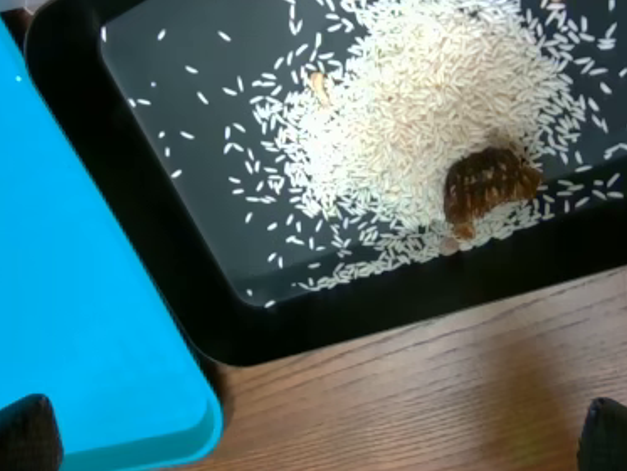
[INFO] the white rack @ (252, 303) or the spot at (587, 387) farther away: not in view
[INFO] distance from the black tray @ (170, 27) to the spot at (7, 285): 20 centimetres
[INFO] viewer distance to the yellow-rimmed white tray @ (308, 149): no yellow-rimmed white tray in this image
